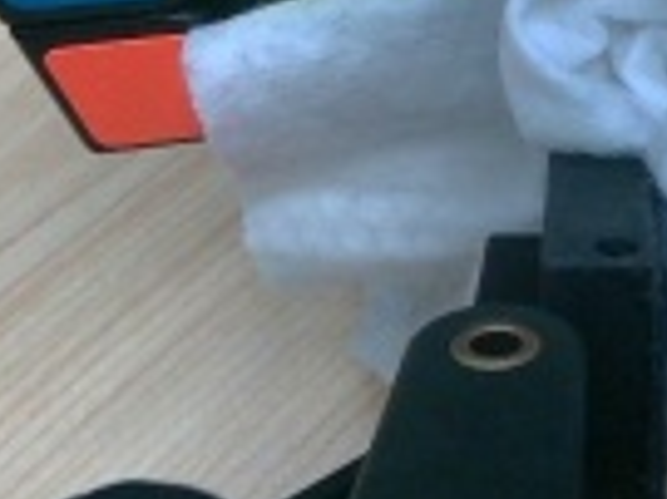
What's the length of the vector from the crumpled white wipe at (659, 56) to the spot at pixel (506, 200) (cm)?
2.3 centimetres
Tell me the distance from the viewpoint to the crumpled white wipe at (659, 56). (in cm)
8.6 centimetres
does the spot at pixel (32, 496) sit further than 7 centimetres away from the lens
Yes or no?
Yes
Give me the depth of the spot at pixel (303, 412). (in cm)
15.1 centimetres
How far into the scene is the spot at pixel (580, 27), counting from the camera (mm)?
86 millimetres
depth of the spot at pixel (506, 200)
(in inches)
4.1 inches
